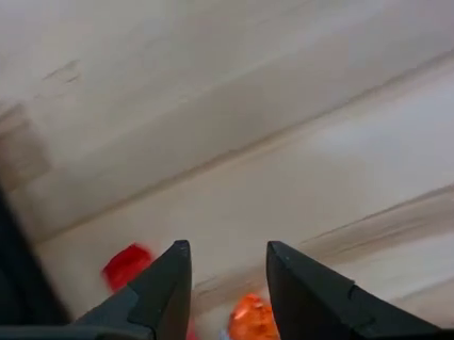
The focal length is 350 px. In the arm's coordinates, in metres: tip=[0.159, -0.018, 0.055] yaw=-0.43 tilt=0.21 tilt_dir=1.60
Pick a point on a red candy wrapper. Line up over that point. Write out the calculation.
Red candy wrapper: pixel (132, 260)
Where the gripper would land: (231, 209)
Gap right in the picture ≈ -0.054 m
Gap up in the picture ≈ -0.029 m
Picture right, in the arm's axes = (cos(yaw), sin(yaw)) = (cos(-0.43), sin(-0.43)) = (0.909, -0.417)
Picture up, in the arm's axes = (-sin(yaw), cos(yaw)) = (0.417, 0.909)
Move = gap right · picture right + gap up · picture up = -0.054 · (0.909, -0.417) + (-0.029) · (0.417, 0.909) = (-0.061, -0.004) m
New position = tip + move = (0.159, -0.018) + (-0.061, -0.004) = (0.098, -0.022) m
Distance to move = √((-0.061)² + (-0.004)²) = 0.061 m
Already lined up (within 0.02 m)? 0.061 ≥ 0.02, so no
